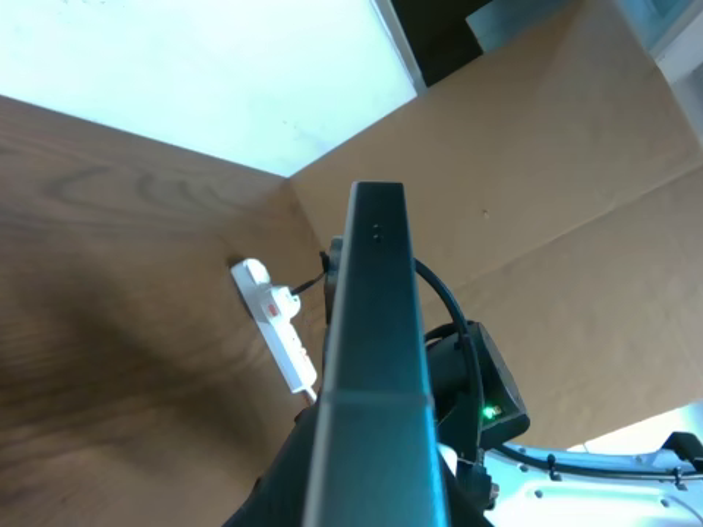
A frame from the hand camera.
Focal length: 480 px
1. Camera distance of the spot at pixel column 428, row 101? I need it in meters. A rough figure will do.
about 1.01m
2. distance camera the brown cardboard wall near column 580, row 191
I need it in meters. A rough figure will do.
about 0.93m
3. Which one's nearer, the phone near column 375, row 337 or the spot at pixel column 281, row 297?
the phone near column 375, row 337
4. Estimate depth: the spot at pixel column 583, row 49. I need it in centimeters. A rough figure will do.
about 90cm
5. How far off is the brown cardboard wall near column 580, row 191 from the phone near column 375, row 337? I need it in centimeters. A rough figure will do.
about 98cm
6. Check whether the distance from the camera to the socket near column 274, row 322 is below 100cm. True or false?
true
